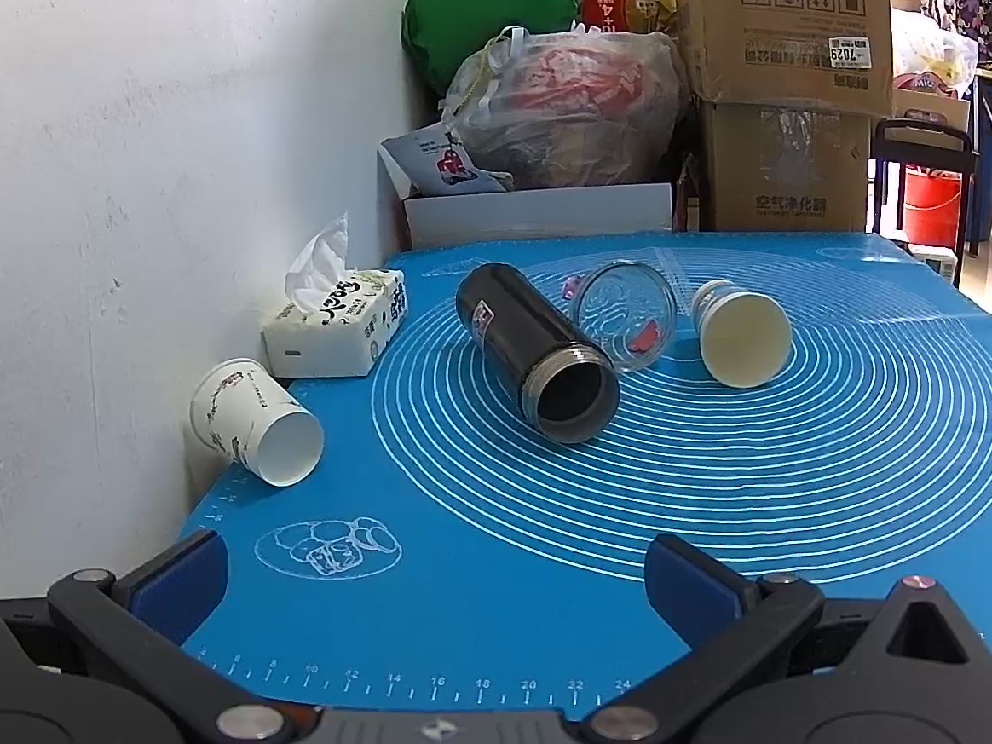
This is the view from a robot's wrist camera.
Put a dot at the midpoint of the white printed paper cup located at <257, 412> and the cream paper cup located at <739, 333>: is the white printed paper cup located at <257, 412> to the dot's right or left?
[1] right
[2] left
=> 2
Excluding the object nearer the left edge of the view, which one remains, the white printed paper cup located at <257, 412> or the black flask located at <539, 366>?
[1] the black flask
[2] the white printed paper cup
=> 1
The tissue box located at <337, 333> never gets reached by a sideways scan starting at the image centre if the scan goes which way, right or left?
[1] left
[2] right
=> 2
